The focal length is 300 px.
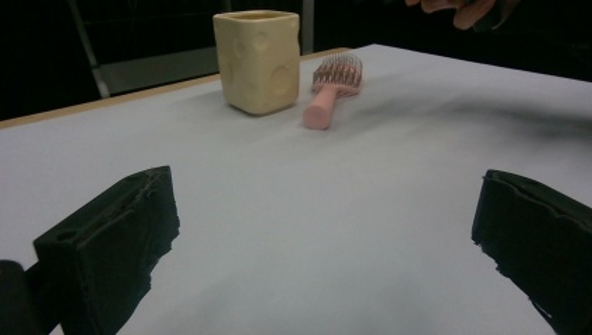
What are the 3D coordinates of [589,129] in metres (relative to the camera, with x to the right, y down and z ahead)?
(0.337, -0.045, 0.346)

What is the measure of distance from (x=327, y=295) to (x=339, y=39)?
1.57 m

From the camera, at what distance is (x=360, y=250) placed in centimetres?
19.8

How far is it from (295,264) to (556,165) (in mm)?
271

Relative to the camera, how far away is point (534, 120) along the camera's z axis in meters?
0.36

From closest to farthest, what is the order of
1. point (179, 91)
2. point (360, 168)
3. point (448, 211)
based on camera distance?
point (448, 211)
point (360, 168)
point (179, 91)

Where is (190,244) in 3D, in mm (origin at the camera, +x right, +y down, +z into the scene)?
(-70, 51, 202)

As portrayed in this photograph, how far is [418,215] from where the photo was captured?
22.5 cm

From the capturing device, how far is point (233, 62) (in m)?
0.35

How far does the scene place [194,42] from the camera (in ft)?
5.68

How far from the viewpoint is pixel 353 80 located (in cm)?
43.6

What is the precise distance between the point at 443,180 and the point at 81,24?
170.1 centimetres

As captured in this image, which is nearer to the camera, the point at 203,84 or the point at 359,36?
the point at 203,84

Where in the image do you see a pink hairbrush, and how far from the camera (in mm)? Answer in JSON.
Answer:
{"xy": [331, 91], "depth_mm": 387}

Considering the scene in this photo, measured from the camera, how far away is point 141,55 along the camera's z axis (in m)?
1.59

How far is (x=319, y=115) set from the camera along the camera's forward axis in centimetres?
33.7

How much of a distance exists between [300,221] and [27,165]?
0.27 metres

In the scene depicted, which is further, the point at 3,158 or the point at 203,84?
the point at 203,84
